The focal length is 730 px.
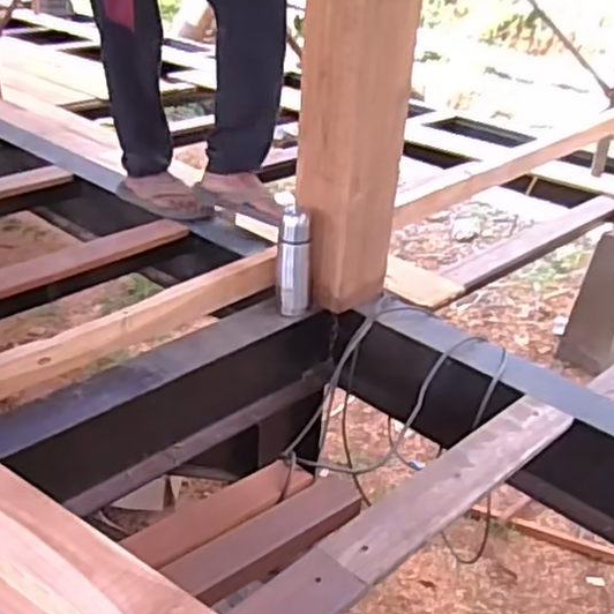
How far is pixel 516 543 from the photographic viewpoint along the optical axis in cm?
226.4

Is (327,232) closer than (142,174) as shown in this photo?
Yes

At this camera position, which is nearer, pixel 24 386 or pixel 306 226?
pixel 24 386

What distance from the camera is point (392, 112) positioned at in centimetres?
142.1

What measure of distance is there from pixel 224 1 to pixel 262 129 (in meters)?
0.277

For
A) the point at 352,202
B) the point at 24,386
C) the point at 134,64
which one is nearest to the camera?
the point at 24,386

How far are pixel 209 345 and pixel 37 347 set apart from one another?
303mm

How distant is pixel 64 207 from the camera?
2.390 meters

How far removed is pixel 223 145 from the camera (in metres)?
1.861

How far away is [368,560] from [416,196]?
4.184 ft

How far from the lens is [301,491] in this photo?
1070 mm

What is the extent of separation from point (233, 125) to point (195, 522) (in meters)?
1.117

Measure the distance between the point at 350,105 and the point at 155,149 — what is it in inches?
30.15

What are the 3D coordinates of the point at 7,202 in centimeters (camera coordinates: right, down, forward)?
(-92.2, -30.4, 232.3)

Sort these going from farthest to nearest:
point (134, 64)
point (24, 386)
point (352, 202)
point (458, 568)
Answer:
point (458, 568) > point (134, 64) > point (352, 202) > point (24, 386)

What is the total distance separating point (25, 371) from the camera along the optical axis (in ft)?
3.954

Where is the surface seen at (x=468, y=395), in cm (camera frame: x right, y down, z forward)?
(30.4, 17.3, 138.5)

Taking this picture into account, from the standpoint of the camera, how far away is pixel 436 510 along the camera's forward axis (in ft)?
3.288

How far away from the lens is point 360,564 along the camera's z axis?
0.904 metres

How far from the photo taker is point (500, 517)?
232.7 cm

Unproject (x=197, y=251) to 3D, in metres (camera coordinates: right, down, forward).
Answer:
(-0.291, -0.135, 1.994)

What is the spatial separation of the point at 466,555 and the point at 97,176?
161.9cm
